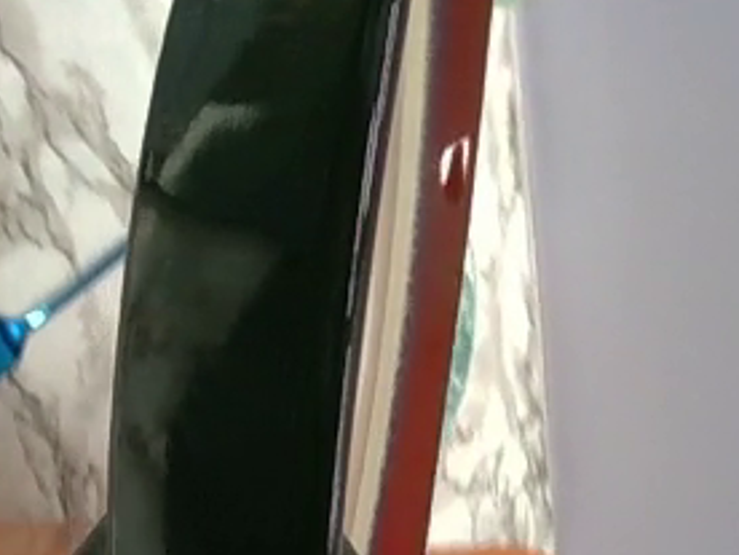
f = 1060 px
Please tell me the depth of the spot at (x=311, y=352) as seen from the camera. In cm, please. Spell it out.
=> nine centimetres
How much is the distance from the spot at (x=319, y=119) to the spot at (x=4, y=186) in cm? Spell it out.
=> thirty-five centimetres
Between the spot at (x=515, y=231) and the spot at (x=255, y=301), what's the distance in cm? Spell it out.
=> sixty-three centimetres
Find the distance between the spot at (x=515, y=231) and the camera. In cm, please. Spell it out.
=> seventy centimetres
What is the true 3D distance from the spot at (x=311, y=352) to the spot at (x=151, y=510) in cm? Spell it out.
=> two centimetres
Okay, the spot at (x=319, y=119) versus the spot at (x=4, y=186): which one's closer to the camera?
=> the spot at (x=319, y=119)
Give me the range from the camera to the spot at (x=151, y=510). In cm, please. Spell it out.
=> nine centimetres
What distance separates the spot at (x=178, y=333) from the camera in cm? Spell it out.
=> nine centimetres
